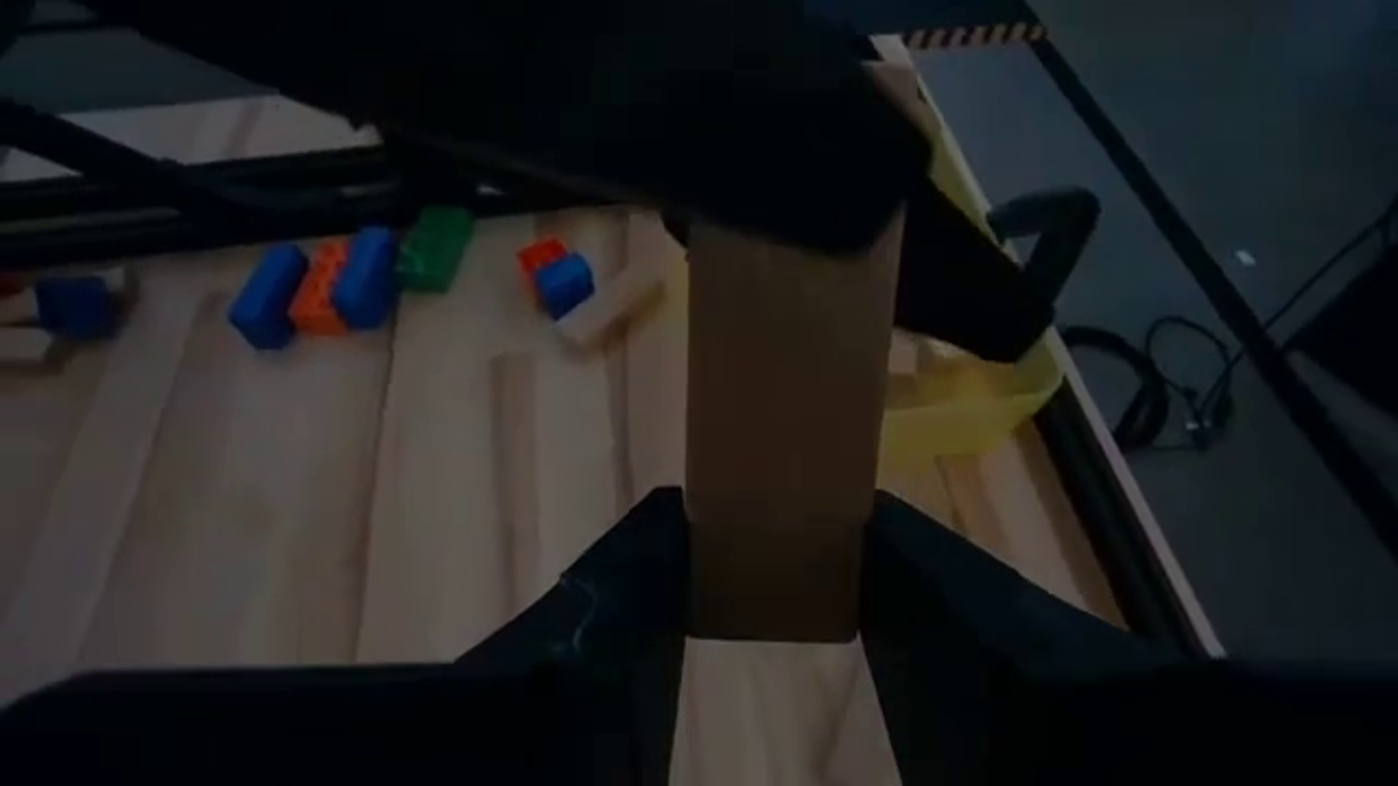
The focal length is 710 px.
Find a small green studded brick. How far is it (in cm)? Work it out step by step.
Pixel: (433, 247)
Opposite edges: (407, 238), (459, 260)
Size in the image = √((459 - 407)² + (260 - 238)²) = 56 px
Real size ≈ 3.8 cm
Distance = focal length × real size / size in the image = 710 × 3.8 / 56 = 48.2 cm
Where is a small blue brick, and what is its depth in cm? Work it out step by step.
Pixel: (258, 313)
Opposite edges: (257, 348), (276, 247)
Size in the image = √((276 - 257)² + (348 - 247)²) = 103 px
Real size ≈ 6.8 cm
Distance = focal length × real size / size in the image = 710 × 6.8 / 103 = 46.9 cm
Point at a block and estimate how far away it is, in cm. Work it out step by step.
Pixel: (365, 284)
Opposite edges: (364, 230), (364, 328)
Size in the image = 328 - 230 = 98 px
Real size ≈ 6.8 cm
Distance = focal length × real size / size in the image = 710 × 6.8 / 98 = 49.3 cm
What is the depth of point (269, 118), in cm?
59.5
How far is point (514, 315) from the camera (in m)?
0.476
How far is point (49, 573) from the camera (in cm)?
38.1
